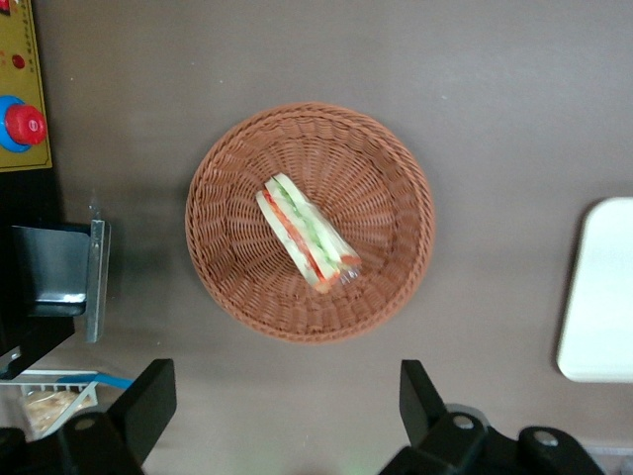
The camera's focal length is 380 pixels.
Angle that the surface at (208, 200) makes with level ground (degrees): 60
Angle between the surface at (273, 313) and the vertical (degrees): 34
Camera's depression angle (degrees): 74
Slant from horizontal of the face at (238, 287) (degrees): 56
